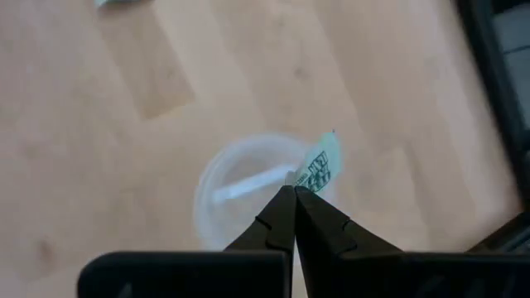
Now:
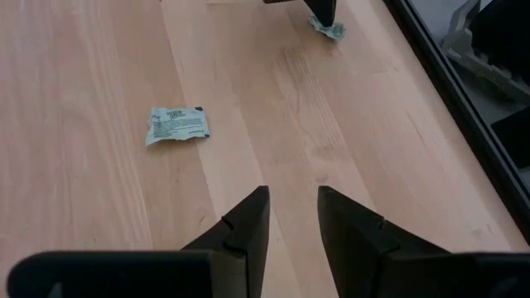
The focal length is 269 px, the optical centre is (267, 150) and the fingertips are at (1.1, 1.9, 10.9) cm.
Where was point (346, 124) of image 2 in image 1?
out of view
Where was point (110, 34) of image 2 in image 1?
out of view
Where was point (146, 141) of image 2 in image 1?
[95, 2]
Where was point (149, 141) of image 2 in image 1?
[99, 1]
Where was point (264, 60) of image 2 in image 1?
out of view
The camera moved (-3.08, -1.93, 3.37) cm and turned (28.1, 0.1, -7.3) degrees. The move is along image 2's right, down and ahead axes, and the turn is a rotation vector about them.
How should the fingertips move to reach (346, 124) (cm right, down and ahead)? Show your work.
Match in image 1: out of view, so can't triangulate
Depth ≈ 27.3 cm
Right of the camera = (x - centre x) * depth / focal length = (346 - 267) * 27.3 / 269 = 8.0 cm
Down from the camera = (y - centre y) * depth / focal length = (124 - 150) * 27.3 / 269 = -2.6 cm
From the fingertips = (right, down, depth) - fingertips = (8.0, -2.6, 27.3) - (1.1, 1.9, 10.9) = (6.9, -4.5, 16.4) cm
Is that point where the fingertips would close? no
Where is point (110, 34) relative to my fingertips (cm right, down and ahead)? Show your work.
Match in image 1: out of view, so can't triangulate
Depth ≈ 24.2 cm
Right of the camera ≈ -14.3 cm
Down from the camera ≈ -10.6 cm
From the fingertips = (right, down, depth) - fingertips = (-14.3, -10.6, 24.2) - (1.1, 1.9, 10.9) = (-15.4, -12.5, 13.3) cm
Is that point where the fingertips would close? no
